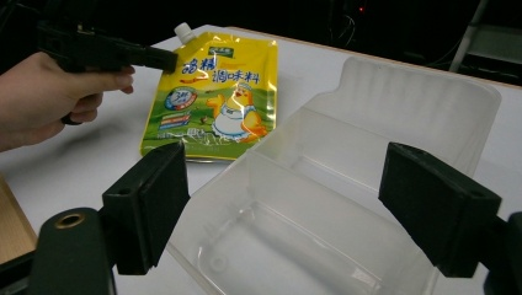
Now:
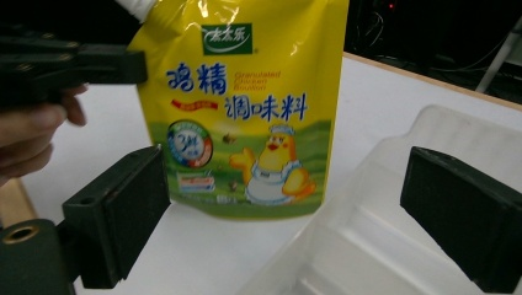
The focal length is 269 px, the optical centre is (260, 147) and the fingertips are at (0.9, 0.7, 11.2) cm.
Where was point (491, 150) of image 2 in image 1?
[401, 88]
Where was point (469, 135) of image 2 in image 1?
[382, 78]
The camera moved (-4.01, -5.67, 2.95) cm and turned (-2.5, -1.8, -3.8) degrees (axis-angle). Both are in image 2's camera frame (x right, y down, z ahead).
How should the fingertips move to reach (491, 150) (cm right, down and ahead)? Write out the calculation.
Match in image 1: (401, 88)
Lens distortion: small
With the camera's turn undone = (401, 88) rotated by (2.5, 1.8, 3.8) degrees = (418, 84)
Parallax in x = 418 - 491 = -73 px
Pixels from centre = 418 - 260 = 158 px
Depth = (focal length × move right - pixels from centre × move ahead) / parallax = (269 × (-4.01) - 158 × 2.95) / (-73) = (-1078.69 - 466.1) / (-73) = -1544.79 / (-73) = 21.2 cm
Right of the camera ≈ 18.5 cm
Down from the camera ≈ 0.3 cm
From the fingertips = (right, down, depth) - fingertips = (18.5, 0.3, 21.2) - (0.9, 0.7, 11.2) = (17.6, -0.4, 10.0) cm
Would the fingertips close on that exact spot? no
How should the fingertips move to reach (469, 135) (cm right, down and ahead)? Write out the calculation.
Match in image 1: (382, 78)
Lens distortion: small
With the camera's turn undone = (382, 78) rotated by (2.5, 1.8, 3.8) degrees = (399, 73)
Parallax in x = 399 - 469 = -70 px
Pixels from centre = 399 - 260 = 139 px
Depth = (focal length × move right - pixels from centre × move ahead) / parallax = (269 × (-4.01) - 139 × 2.95) / (-70) = (-1078.69 - 410.05) / (-70) = -1488.74 / (-70) = 21.3 cm
Right of the camera ≈ 16.8 cm
Down from the camera ≈ -0.9 cm
From the fingertips = (right, down, depth) - fingertips = (16.8, -0.9, 21.3) - (0.9, 0.7, 11.2) = (15.9, -1.6, 10.1) cm
Would the fingertips close on that exact spot? no
